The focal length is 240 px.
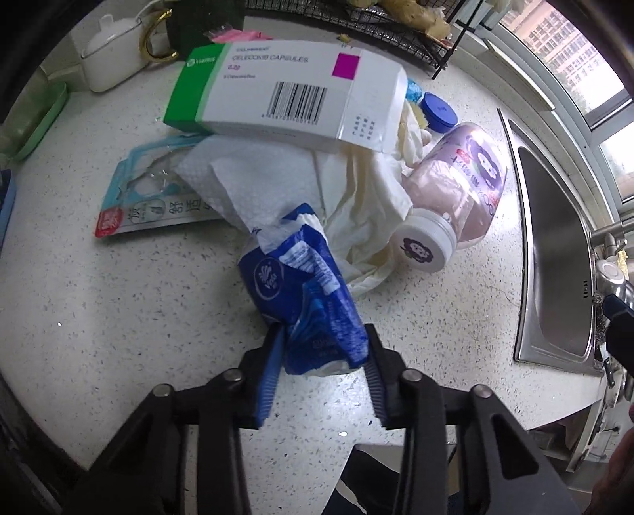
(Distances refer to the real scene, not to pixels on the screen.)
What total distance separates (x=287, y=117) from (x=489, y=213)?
13.1 centimetres

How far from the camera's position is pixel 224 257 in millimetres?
132

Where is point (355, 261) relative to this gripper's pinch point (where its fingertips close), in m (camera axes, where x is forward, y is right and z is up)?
(0.013, 0.021, 0.038)

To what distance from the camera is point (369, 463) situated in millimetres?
121

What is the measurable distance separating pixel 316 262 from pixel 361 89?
0.084 meters

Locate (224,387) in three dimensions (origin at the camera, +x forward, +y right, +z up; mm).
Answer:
(69, -32, -40)

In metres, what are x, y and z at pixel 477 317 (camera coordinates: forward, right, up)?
(0.160, 0.125, -0.041)

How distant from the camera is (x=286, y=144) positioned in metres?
0.119

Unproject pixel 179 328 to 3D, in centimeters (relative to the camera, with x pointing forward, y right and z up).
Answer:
(11.6, -7.9, -3.5)

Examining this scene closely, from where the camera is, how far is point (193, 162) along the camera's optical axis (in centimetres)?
11.7

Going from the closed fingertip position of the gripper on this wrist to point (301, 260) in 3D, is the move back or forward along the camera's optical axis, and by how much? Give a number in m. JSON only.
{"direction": "back", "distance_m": 0.029}

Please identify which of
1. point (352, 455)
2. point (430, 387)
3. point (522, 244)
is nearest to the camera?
point (430, 387)

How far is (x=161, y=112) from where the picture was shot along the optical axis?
0.140m

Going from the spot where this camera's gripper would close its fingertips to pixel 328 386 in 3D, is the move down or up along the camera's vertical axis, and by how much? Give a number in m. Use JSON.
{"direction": "down", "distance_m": 0.034}

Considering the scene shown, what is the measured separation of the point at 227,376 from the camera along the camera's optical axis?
7.4 cm

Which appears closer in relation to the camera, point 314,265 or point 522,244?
point 314,265

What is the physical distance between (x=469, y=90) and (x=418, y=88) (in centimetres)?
19.0

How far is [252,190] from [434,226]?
0.099m

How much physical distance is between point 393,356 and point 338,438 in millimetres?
79

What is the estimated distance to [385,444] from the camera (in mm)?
126

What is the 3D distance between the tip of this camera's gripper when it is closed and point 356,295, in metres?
0.029

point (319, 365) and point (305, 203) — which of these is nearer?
point (319, 365)

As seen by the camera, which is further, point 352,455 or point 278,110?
point 352,455

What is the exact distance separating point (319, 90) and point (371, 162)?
0.045 m

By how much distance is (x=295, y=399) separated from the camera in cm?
12.2

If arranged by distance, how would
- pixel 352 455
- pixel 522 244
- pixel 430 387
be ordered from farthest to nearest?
pixel 522 244
pixel 352 455
pixel 430 387

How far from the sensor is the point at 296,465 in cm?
11.2
